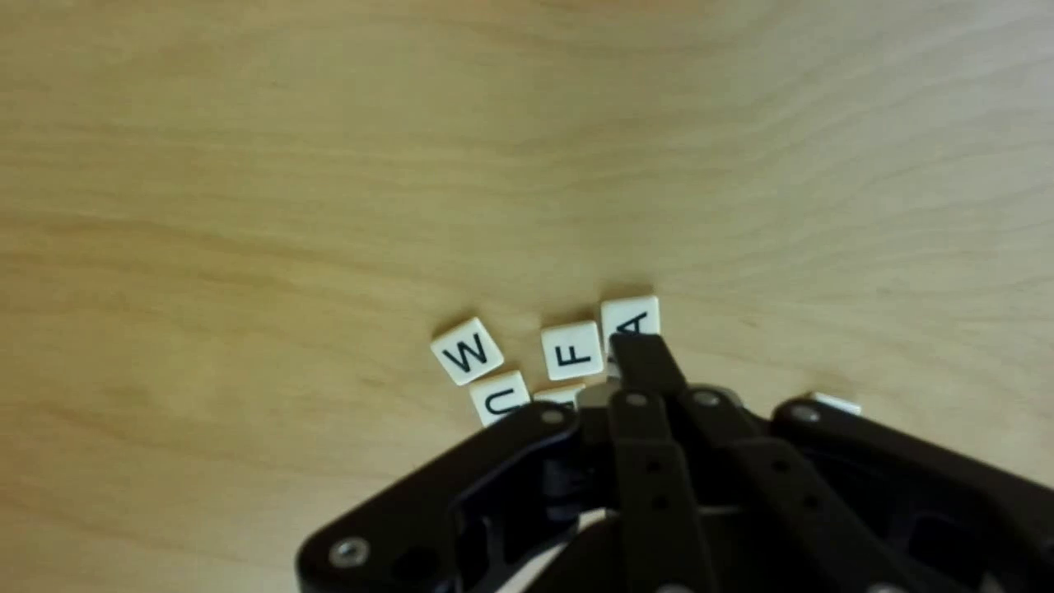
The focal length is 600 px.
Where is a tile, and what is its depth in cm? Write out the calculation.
Pixel: (633, 311)
Edge pixels: (601, 327), (660, 318)
Span in the image = sqrt((660 - 601)^2 + (327 - 318)^2) = 60 px
Real span: about 1.9 cm
Distance = focal length * real span / span in the image = 600 * 1.9 / 60 = 19.0 cm
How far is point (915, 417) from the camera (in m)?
0.219
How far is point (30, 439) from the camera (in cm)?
21.5
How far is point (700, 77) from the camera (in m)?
0.172
